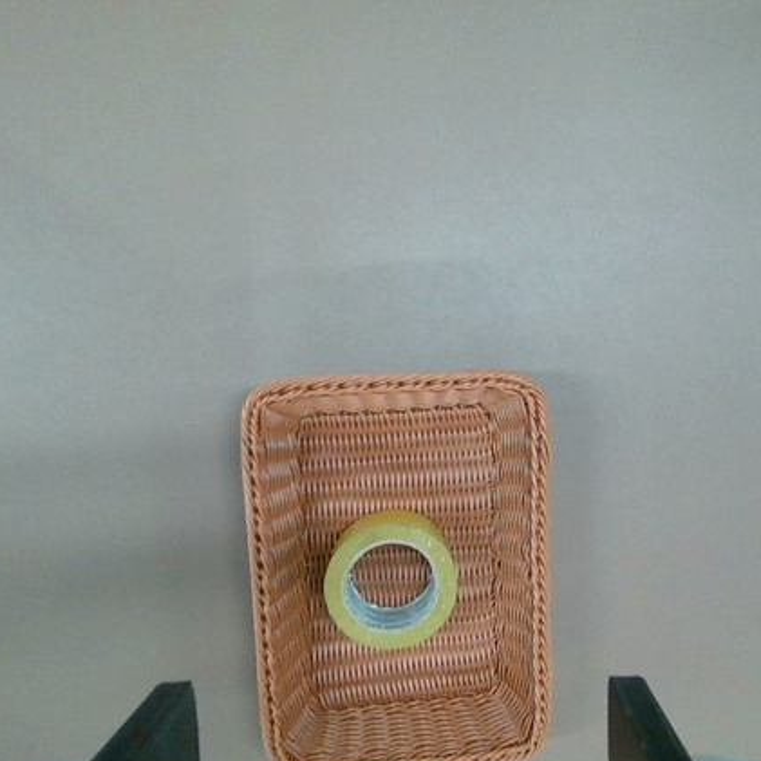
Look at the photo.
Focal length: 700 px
the tape at (x=340, y=611) grasp width = 111 mm.
range the tape at (x=340, y=611) to the basket at (x=266, y=543) = 85 mm.
the basket at (x=266, y=543) depth estimate = 565 mm.
